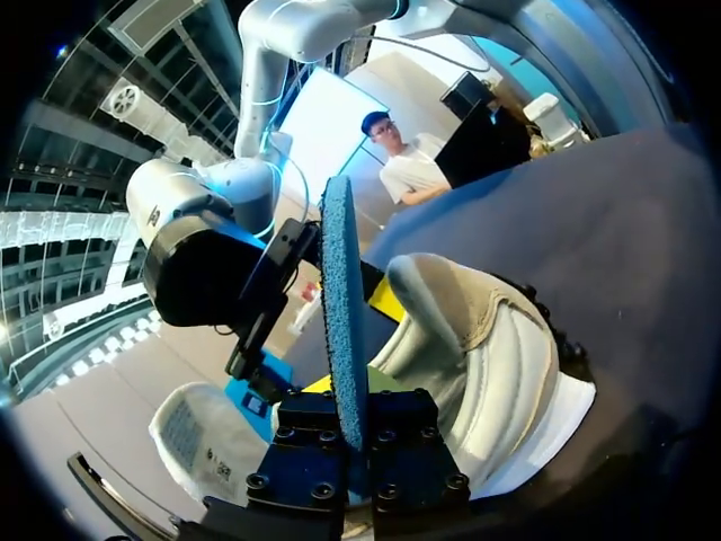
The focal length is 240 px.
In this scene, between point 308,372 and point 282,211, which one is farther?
point 282,211

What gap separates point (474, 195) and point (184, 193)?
44.0 centimetres

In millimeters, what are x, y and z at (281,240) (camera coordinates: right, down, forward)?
(-51, -23, 151)

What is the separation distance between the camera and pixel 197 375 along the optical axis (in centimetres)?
181.4

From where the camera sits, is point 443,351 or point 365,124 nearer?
point 443,351

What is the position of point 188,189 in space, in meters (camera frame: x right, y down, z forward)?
(-0.158, -0.080, 0.170)

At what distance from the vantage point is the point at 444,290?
0.070 meters

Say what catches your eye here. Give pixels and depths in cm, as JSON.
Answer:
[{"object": "shoe", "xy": [496, 361], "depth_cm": 5.7}]

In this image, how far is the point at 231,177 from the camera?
0.256 m

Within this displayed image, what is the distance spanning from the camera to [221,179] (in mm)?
251

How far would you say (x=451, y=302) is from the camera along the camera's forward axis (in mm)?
68

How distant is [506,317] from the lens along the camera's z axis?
0.203ft

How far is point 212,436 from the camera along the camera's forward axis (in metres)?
0.089

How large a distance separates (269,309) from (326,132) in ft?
5.887

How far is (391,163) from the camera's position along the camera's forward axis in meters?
1.319

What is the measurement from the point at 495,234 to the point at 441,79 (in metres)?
2.823

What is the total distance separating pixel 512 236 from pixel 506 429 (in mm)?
236
